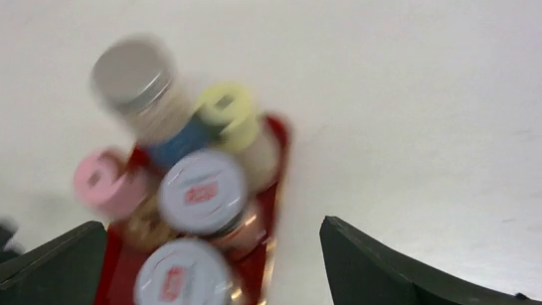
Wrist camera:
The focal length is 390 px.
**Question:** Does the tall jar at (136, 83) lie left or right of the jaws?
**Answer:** left

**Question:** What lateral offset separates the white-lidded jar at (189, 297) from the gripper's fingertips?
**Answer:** 1.8 cm to the left

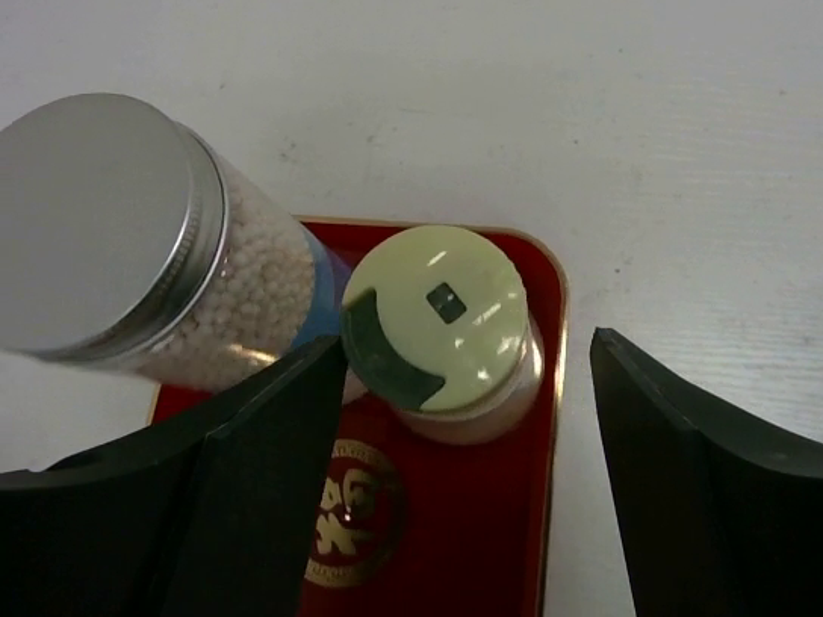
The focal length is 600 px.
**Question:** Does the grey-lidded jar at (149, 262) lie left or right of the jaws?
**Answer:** left

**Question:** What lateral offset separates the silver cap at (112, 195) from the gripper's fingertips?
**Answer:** 7.0 cm to the left

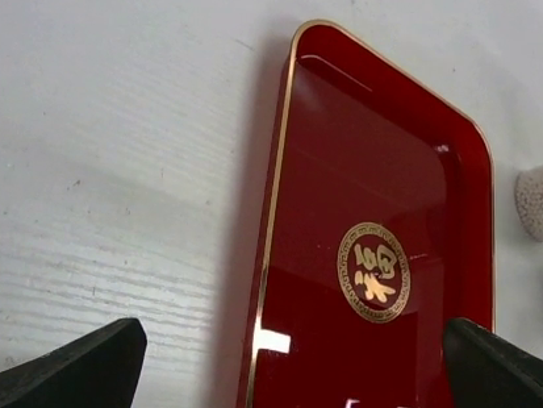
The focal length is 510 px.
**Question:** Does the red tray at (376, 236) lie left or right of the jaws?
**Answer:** right

